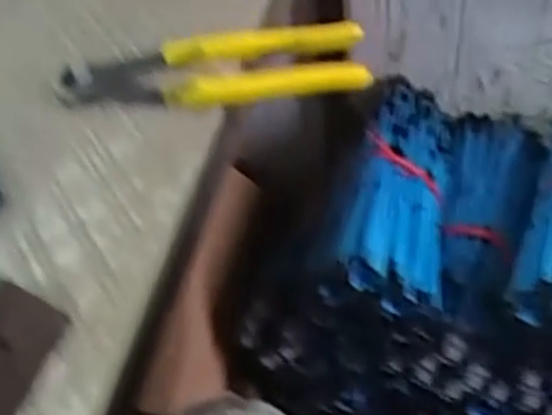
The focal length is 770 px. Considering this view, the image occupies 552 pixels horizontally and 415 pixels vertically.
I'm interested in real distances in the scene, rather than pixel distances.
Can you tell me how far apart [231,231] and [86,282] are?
1.465ft

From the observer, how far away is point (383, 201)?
74.8 cm

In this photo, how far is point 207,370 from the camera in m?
1.108

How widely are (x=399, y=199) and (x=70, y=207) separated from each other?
449mm

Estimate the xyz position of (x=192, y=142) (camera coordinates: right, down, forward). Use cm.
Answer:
(-4.4, -3.4, 40.0)

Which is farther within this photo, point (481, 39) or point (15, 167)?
point (481, 39)

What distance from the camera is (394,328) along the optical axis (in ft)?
2.433

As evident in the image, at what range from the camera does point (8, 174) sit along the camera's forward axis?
0.382 metres

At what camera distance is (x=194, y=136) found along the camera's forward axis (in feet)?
1.319

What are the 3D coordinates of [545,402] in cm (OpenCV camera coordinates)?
(25.4, 18.4, 74.9)

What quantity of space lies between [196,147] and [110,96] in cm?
5.8

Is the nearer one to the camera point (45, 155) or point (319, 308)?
point (45, 155)

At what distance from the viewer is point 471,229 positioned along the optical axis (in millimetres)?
807

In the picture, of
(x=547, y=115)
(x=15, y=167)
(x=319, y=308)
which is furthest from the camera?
(x=547, y=115)

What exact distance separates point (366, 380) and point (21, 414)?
58.9 centimetres

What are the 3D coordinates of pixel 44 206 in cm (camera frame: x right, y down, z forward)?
(-11.3, -0.1, 37.1)

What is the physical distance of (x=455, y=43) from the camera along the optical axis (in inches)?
33.75

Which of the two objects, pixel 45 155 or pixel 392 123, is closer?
pixel 45 155

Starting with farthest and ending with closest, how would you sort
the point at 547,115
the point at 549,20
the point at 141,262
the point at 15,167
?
the point at 547,115
the point at 549,20
the point at 15,167
the point at 141,262

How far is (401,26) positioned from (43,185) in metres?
0.579

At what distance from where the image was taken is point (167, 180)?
380 mm

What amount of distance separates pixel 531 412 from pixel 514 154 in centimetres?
27.7

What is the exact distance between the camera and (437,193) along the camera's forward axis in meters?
0.794
